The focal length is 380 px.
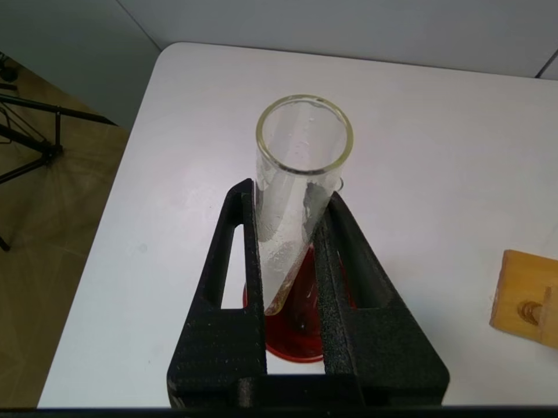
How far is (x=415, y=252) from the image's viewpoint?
0.340 metres

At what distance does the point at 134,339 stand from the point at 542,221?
390 millimetres

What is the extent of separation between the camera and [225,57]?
0.429 metres

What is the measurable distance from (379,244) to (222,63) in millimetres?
266

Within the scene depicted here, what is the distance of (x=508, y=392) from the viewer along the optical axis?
30.4 cm

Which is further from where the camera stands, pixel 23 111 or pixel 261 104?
pixel 23 111

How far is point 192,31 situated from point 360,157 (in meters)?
0.238

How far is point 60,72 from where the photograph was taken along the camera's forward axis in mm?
698

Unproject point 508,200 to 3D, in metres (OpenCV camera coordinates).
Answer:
(0.196, -0.007, 0.334)

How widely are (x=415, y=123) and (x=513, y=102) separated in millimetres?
84

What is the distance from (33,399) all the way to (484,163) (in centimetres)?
151.4

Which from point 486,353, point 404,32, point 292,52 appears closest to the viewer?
point 486,353

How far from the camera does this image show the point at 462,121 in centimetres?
35.6

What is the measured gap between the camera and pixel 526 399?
30.1 centimetres

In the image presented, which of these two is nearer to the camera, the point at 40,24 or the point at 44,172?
the point at 40,24

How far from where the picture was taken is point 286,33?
380 mm

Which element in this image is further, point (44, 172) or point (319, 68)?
point (44, 172)

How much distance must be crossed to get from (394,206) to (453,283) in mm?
81

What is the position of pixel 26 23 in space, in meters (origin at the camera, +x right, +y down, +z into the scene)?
(-0.367, -0.270, 0.512)

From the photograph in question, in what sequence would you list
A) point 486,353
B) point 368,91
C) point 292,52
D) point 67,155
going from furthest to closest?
point 67,155 > point 292,52 > point 368,91 > point 486,353

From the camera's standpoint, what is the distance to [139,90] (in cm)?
67.2

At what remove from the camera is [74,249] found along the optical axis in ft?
4.329

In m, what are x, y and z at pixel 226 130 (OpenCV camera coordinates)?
(-0.057, -0.086, 0.407)
